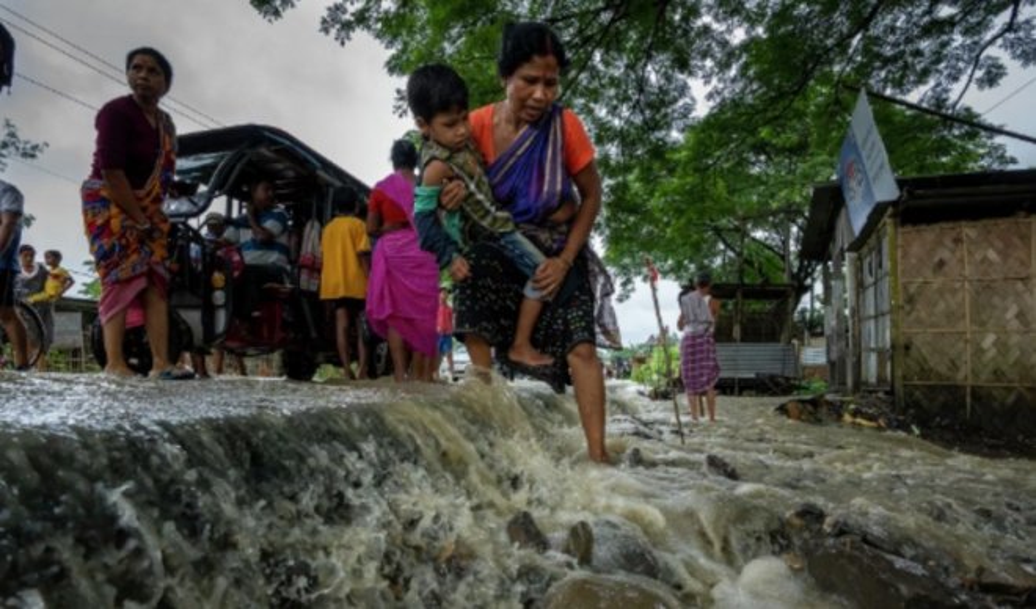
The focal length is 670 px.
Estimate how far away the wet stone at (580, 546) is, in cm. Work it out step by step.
Edges: (580, 520), (580, 566)
Actual size ≈ 14.5 cm
Apparent size = 566 - 520 = 46 px
Distance from the camera = focal length · actual size / apparent size = 670 · 14.5 / 46 = 211.2 cm
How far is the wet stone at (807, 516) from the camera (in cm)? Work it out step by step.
Edges: (787, 517), (826, 517)
Actual size ≈ 14.4 cm
Apparent size = 826 - 787 = 39 px
Distance from the camera = focal length · actual size / apparent size = 670 · 14.4 / 39 = 247.4 cm
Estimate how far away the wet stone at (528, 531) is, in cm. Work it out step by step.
Edges: (517, 512), (544, 552)
Actual size ≈ 15.5 cm
Apparent size = √((544 - 517)² + (552 - 512)²) = 48 px
Distance from the camera = focal length · actual size / apparent size = 670 · 15.5 / 48 = 216.4 cm
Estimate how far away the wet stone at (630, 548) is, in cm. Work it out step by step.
Edges: (590, 564), (660, 564)
Actual size ≈ 22.7 cm
Apparent size = 660 - 590 = 70 px
Distance from the camera = focal length · actual size / apparent size = 670 · 22.7 / 70 = 217.3 cm
